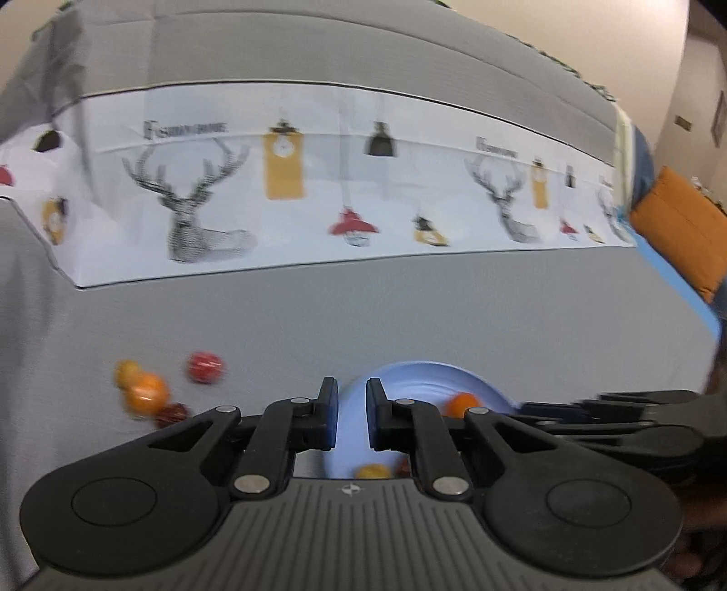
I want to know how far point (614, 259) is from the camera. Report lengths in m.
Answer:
0.741 m
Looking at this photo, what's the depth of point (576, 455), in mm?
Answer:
62 mm
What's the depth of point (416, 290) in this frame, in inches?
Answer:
18.1 in
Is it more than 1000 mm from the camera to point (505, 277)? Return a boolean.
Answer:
false
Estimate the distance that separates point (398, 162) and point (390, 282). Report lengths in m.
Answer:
0.240 m
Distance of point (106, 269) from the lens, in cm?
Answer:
36.0 cm
